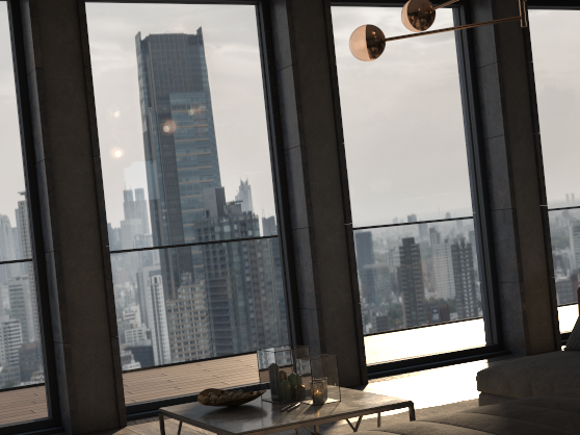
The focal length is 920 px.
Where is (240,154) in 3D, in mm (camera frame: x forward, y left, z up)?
(6876, 372, 469)

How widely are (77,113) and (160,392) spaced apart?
2038mm

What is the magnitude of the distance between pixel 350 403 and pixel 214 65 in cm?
327

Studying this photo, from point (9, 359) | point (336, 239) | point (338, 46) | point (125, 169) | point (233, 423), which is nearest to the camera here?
point (233, 423)

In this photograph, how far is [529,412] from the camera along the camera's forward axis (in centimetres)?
352

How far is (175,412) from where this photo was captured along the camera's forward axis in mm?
4521

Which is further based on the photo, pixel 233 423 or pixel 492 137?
pixel 492 137

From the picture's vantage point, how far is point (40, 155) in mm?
5942

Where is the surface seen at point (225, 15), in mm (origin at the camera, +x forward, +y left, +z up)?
(6898, 490, 1508)

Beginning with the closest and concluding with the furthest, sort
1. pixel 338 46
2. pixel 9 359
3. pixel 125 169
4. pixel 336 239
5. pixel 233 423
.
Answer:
pixel 233 423
pixel 9 359
pixel 125 169
pixel 336 239
pixel 338 46

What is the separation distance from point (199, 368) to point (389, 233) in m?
1.95

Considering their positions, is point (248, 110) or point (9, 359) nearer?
point (9, 359)

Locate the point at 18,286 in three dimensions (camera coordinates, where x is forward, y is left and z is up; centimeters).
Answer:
(599, 182, -46)

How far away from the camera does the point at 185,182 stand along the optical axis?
664 cm

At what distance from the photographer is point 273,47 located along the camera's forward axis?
7019mm

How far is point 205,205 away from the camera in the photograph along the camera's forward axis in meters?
6.70

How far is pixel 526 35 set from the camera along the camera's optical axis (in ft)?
26.0

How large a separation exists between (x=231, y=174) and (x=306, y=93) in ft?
2.67

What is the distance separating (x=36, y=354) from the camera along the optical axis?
6021 millimetres

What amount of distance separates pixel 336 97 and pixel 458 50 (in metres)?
1.52

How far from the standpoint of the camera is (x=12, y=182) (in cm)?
603

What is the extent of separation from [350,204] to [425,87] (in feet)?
4.02

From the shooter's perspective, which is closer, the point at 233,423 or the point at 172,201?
the point at 233,423
